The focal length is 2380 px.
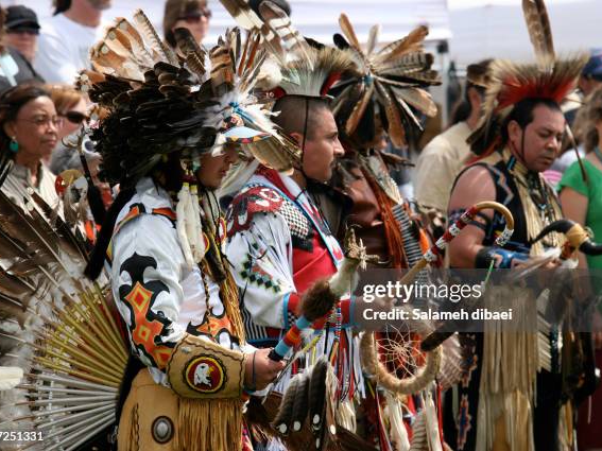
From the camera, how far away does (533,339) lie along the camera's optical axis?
10.5 m

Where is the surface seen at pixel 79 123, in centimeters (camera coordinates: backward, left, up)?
(-1256, 117, 54)

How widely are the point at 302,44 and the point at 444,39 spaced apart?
26.7ft

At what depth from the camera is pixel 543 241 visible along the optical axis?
10473 millimetres

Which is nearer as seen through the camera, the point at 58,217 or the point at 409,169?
the point at 58,217

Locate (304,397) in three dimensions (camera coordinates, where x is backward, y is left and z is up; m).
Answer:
(-7.32, -0.01, -0.53)

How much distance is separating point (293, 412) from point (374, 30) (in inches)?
144

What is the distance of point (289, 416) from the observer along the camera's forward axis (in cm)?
726

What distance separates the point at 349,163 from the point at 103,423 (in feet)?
10.8

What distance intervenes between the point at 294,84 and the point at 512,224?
3.69 ft

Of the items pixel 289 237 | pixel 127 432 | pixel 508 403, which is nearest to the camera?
pixel 127 432

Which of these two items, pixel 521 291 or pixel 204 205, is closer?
pixel 204 205

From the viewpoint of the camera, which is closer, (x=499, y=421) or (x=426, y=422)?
(x=426, y=422)

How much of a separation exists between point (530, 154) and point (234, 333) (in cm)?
377

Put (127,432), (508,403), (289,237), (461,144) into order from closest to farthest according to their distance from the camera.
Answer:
(127,432) < (289,237) < (508,403) < (461,144)

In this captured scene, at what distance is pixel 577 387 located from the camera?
1081cm

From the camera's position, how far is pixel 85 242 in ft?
26.2

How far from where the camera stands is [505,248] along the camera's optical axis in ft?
34.2

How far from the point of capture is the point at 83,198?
28.5 feet

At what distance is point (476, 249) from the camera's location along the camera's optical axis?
402 inches

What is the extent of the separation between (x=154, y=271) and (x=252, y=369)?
1.30 ft

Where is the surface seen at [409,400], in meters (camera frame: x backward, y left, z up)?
(-9.71, -0.44, -0.71)

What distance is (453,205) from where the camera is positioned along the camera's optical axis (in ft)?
35.0
